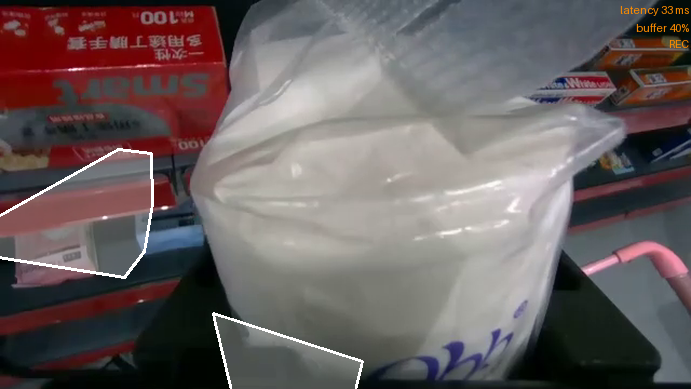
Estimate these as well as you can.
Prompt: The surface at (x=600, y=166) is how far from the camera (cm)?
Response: 105.9

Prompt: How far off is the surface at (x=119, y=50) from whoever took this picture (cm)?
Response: 26.3

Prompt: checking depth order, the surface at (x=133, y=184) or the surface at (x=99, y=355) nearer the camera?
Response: surface at (x=133, y=184)

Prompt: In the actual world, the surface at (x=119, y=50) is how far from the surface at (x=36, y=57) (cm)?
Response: 5.0

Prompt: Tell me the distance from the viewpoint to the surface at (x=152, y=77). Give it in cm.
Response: 27.1

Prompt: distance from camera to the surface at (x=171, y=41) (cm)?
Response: 27.6

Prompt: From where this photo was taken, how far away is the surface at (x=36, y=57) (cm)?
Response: 24.6

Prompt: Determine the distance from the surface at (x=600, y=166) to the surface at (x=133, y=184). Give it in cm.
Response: 120.7

